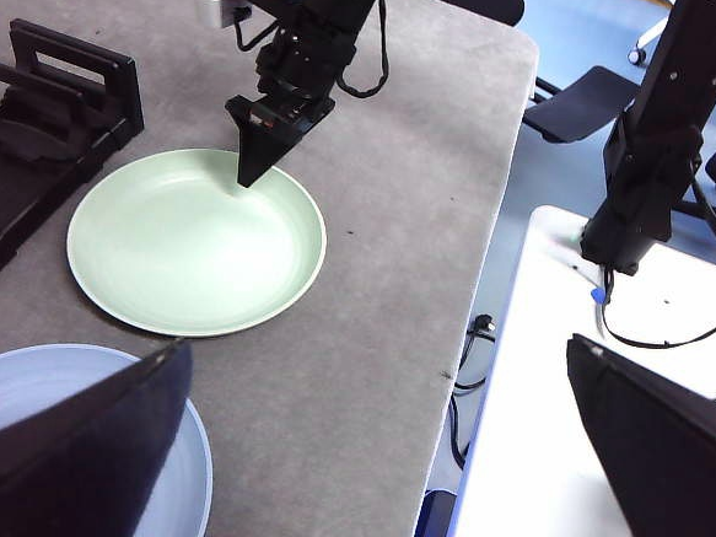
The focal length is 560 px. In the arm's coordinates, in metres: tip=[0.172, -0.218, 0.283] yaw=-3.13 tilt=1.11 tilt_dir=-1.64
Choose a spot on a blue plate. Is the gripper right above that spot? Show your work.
Blue plate: at (26, 372)
Going straight down, the gripper lands: below the image
Error right in the image ≈ -0.198 m
Error up in the image ≈ 0.117 m
Image right, in the arm's axes = (cos(yaw), sin(yaw)) = (cos(-3.13), sin(-3.13)) = (-1.000, -0.012)
Image up, in the arm's axes = (-sin(yaw), cos(yaw)) = (0.012, -1.000)
Move = error right × image right + error up × image up = -0.198 × (-1.000, -0.012) + 0.117 × (0.012, -1.000) = (0.199, -0.115) m
New position = tip + move = (0.172, -0.218) + (0.199, -0.115) = (0.371, -0.333) m
Length of the move = √(0.199² + (-0.115)²) = 0.230 m
Lined up (within 0.02 m)? 0.230 ≥ 0.02, so no
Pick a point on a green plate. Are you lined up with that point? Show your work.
Green plate: at (187, 253)
Going straight down, the gripper lands: below the image
Error right in the image ≈ -0.124 m
Error up in the image ≈ 0.243 m
Image right, in the arm's axes = (cos(yaw), sin(yaw)) = (cos(-3.13), sin(-3.13)) = (-1.000, -0.012)
Image up, in the arm's axes = (-sin(yaw), cos(yaw)) = (0.012, -1.000)
Move = error right × image right + error up × image up = -0.124 × (-1.000, -0.012) + 0.243 × (0.012, -1.000) = (0.127, -0.242) m
New position = tip + move = (0.172, -0.218) + (0.127, -0.242) = (0.299, -0.460) m
Length of the move = √(0.127² + (-0.242)²) = 0.273 m
Lined up (within 0.02 m)? 0.273 ≥ 0.02, so no
